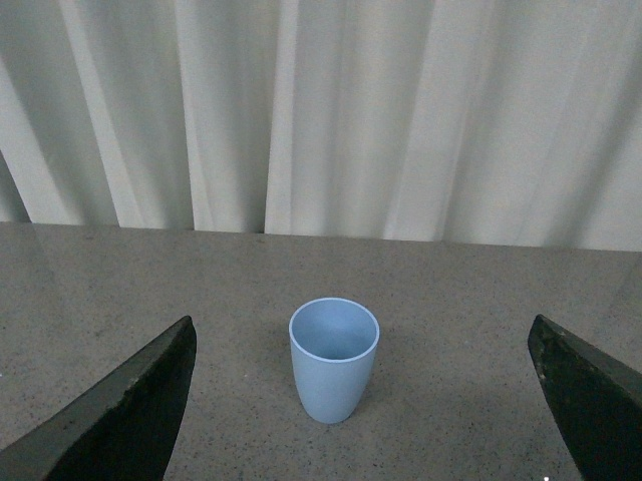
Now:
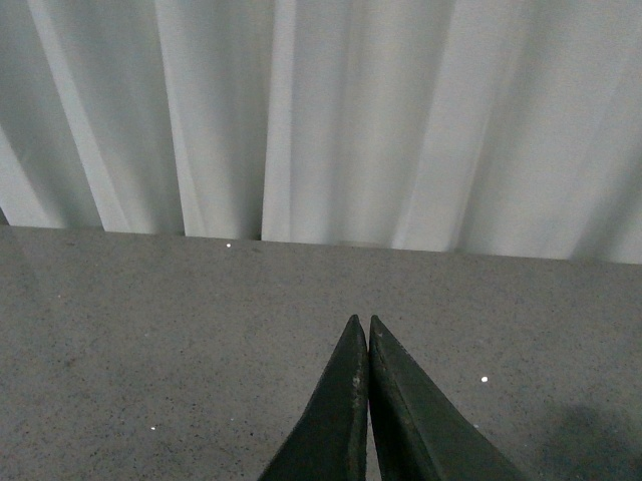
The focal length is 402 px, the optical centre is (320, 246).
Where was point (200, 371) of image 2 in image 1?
[215, 338]
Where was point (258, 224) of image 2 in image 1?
[261, 219]
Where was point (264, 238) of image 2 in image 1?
[267, 232]
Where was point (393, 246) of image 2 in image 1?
[384, 236]
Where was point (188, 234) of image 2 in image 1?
[197, 229]
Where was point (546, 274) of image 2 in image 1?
[522, 259]
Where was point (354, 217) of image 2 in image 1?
[349, 211]
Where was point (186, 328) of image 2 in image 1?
[200, 305]
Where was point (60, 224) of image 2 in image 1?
[79, 221]
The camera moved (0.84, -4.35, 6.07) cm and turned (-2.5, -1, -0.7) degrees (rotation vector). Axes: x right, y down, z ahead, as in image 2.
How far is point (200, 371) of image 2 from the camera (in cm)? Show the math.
In image 1: (215, 338)
Lens distortion: small
Corrected for the turn = (215, 338) rotated by (2.5, 1, 0.7) degrees = (222, 318)
Disparity in y = 318 − 371 = -53 px
Pixels from centre = 318 − 246 = 72 px
Depth = (focal length × move down − pixels from centre × move ahead) / disparity = (402 × (-4.35) − 72 × 6.07) / (-53) = (-1748.7 − 437.04) / (-53) = -2185.74 / (-53) = 41.2 cm
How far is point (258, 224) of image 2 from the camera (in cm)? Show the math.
In image 1: (261, 219)
Lens distortion: small
Corrected for the turn = (261, 219) rotated by (2.5, 1, 0.7) degrees = (268, 201)
Disparity in y = 201 − 224 = -23 px
Pixels from centre = 201 − 246 = -45 px
Depth = (focal length × move down − pixels from centre × move ahead) / disparity = (402 × (-4.35) − (-45) × 6.07) / (-23) = (-1748.7 − (-273.15)) / (-23) = -1475.55 / (-23) = 64.2 cm
